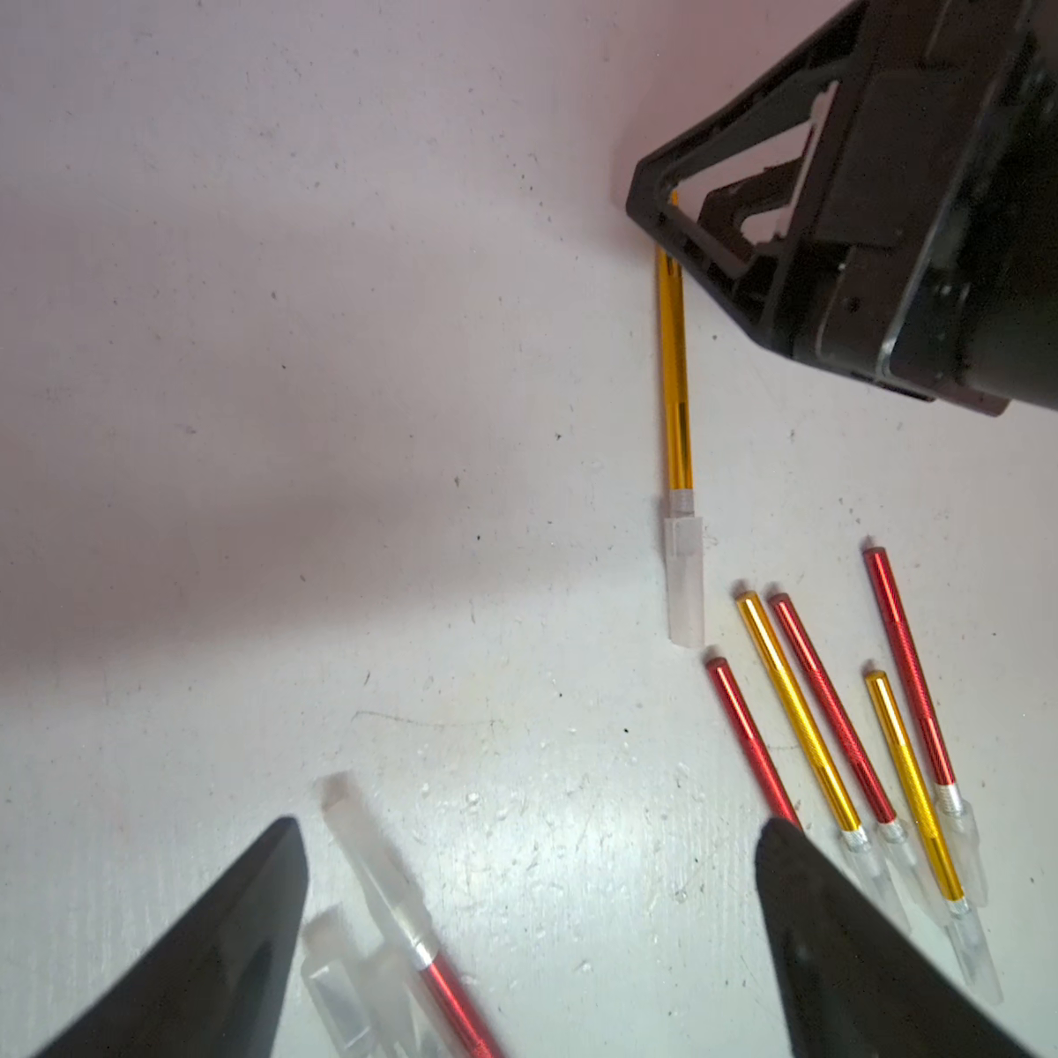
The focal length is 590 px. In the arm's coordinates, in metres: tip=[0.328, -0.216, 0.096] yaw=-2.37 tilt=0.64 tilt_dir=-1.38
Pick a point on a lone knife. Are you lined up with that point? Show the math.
Lone knife: pixel (673, 368)
Going straight down, the gripper lands at: (420, 723)
Gap right in the image: about 0.085 m
Gap up in the image: about 0.104 m
Image right, in the arm's axes = (cos(yaw), sin(yaw)) = (cos(-2.37), sin(-2.37)) = (-0.717, -0.697)
Image up, in the arm's axes = (-sin(yaw), cos(yaw)) = (0.697, -0.717)
Move = gap right * image right + gap up * image up = 0.085 * (-0.717, -0.697) + 0.104 * (0.697, -0.717) = (0.012, -0.134) m
Target = tip + move = (0.328, -0.216) + (0.012, -0.134) = (0.340, -0.350) m
Length of the move = sqrt(0.012^2 + (-0.134)^2) = 0.135 m
Lined up (within 0.02 m)? 0.135 >= 0.02, so no
